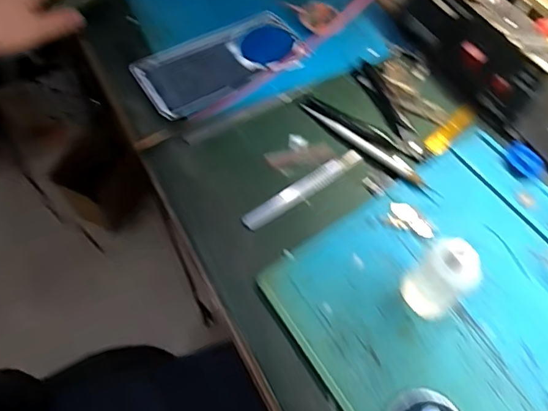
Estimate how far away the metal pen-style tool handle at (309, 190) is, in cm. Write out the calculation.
Edges: (244, 226), (358, 154)
True size parallel to the image plane: about 11.2 cm
Apparent size = sqrt((358 - 244)^2 + (226 - 154)^2) = 135 px
Focal length: about 460 px
Distance from the camera = focal length * true size / apparent size = 460 * 11.2 / 135 = 38.2 cm
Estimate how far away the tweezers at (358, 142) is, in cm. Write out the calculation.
Edges: (302, 101), (426, 187)
True size parallel to the image plane: about 13.6 cm
Apparent size = sqrt((426 - 302)^2 + (187 - 101)^2) = 151 px
Distance from the camera = focal length * true size / apparent size = 460 * 13.6 / 151 = 41.4 cm
